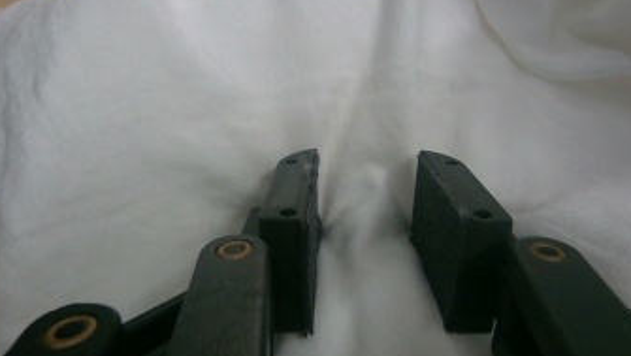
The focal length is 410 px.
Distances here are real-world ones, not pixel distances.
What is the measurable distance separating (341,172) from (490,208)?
2.86 inches

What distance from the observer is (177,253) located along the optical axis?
0.422 feet

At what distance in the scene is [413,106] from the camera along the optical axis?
0.164 m

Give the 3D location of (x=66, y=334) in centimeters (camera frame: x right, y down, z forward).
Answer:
(-3.8, 2.4, 6.3)

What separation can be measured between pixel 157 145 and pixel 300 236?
96 millimetres

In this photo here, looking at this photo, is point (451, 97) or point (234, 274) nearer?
point (234, 274)

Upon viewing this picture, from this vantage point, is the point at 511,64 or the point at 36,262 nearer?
the point at 36,262

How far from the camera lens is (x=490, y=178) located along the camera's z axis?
142mm

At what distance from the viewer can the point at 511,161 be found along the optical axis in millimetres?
151

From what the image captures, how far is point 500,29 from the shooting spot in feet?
0.600

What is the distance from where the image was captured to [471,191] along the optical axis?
8.6 centimetres

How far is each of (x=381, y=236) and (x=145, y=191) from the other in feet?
0.275

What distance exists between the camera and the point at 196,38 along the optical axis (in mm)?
173

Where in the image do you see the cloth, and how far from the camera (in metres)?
(164, 108), 0.163 metres

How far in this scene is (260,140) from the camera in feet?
0.519

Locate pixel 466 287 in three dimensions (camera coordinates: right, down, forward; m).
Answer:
(0.030, 0.022, 0.080)

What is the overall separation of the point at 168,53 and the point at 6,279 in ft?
0.323

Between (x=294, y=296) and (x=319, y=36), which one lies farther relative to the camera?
(x=319, y=36)
